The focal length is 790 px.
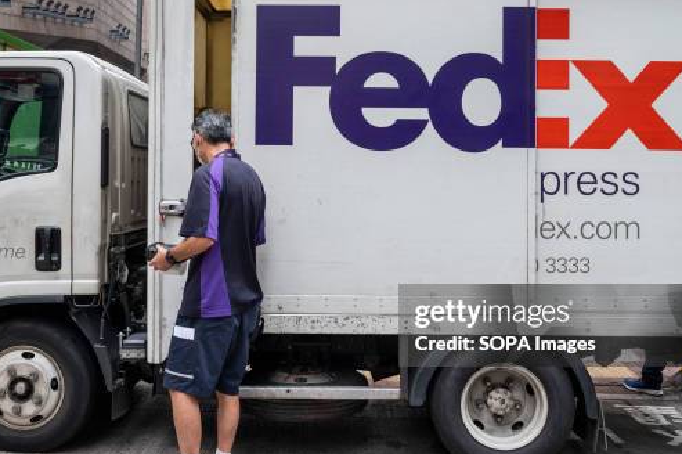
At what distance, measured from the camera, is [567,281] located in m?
4.43

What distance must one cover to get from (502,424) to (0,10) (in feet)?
57.1

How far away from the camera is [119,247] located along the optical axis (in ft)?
15.9

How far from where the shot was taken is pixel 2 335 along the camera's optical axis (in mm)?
4696

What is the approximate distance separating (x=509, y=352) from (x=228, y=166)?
1884 millimetres

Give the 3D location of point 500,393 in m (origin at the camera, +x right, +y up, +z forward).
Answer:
(0.93, -0.97, 4.63)

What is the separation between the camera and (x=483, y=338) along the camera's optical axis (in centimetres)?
449

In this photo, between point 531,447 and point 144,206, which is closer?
point 531,447

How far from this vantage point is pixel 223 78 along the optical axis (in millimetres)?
4752

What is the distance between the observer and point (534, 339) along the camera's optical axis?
177 inches

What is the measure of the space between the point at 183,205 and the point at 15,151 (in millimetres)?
1135

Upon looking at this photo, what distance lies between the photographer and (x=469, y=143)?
4.44m

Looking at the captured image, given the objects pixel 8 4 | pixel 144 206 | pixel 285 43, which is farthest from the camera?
pixel 8 4

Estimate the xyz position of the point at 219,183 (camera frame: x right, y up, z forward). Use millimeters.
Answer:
(-630, 225, 4089)

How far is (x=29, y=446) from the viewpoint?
475cm

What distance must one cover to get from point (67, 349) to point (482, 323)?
2437 millimetres

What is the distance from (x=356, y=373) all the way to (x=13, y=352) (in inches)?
81.4

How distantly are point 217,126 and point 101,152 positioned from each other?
0.89 metres

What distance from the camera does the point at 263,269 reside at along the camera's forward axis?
14.6 ft

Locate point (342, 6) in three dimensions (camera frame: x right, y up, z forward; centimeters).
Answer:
(1, 123, 444)

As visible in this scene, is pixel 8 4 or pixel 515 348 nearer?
pixel 515 348

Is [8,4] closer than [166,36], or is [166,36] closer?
[166,36]

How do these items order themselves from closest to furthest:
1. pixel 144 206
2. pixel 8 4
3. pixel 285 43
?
pixel 285 43
pixel 144 206
pixel 8 4
